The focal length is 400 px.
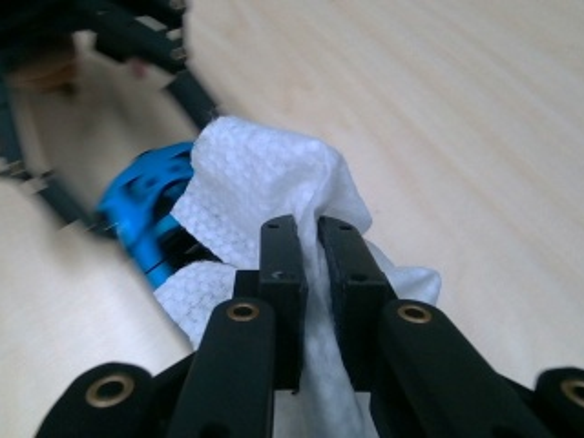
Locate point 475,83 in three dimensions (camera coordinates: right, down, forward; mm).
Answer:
(110, -82, 245)

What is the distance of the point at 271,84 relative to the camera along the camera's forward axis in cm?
24.1

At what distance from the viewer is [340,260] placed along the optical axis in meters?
0.080

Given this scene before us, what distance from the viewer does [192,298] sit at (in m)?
0.117

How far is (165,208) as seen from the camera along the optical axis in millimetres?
169

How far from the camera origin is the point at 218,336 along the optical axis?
2.38 inches

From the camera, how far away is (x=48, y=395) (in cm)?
14.9

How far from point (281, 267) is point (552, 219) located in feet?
0.577

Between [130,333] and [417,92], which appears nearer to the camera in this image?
[130,333]

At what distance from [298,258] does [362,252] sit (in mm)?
14

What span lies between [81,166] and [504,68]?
0.257 meters

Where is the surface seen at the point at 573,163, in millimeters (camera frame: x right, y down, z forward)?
(146, -29, 215)

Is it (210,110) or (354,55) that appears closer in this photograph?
(210,110)

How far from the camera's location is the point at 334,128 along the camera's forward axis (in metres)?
0.223

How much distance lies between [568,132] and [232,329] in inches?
9.37

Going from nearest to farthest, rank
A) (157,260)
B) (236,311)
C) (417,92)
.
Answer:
(236,311) → (157,260) → (417,92)

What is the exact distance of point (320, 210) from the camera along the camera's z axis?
98mm

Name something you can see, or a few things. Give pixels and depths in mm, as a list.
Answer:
- wipe (263, 183): 96 mm
- blue car (145, 208): 167 mm
